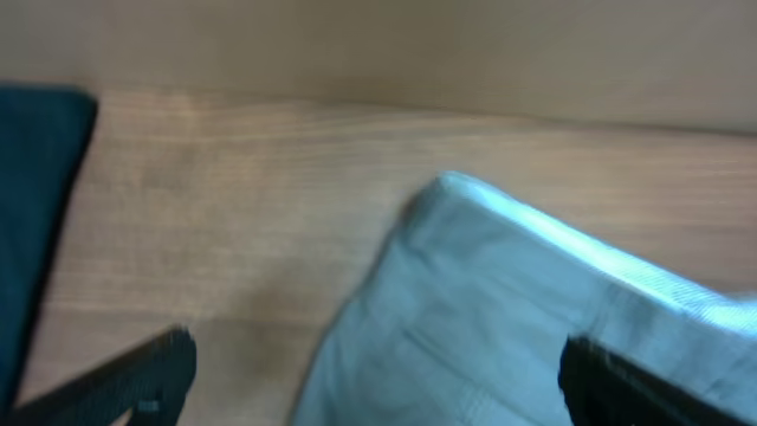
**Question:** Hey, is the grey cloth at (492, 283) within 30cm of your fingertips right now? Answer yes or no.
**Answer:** Yes.

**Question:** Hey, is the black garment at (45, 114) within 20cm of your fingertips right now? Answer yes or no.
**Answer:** No.

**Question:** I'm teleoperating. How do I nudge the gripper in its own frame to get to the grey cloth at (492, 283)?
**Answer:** Right 7.8cm, down 8.7cm and forward 14.6cm.

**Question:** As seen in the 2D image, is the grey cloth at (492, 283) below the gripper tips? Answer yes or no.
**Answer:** No.

